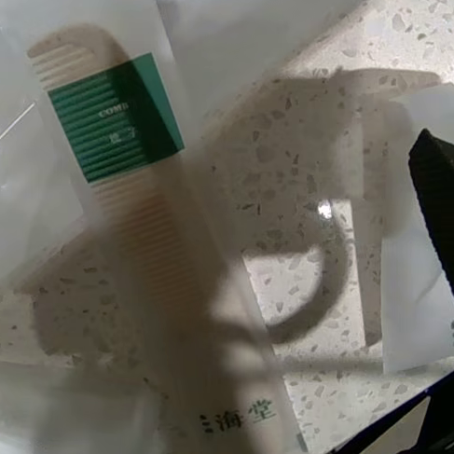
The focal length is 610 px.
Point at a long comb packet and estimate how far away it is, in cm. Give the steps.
Location: (124, 158)
Edges: (76, 187), (198, 147)
Apparent span = √((198 − 76)² + (187 − 147)²) = 128 px
Actual span ≈ 3.6 cm
Depth = focal length × actual span ÷ apparent span = 610 × 3.6 ÷ 128 = 17.2 cm
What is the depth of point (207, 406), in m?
0.203
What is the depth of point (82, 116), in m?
0.161
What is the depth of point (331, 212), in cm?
18.1
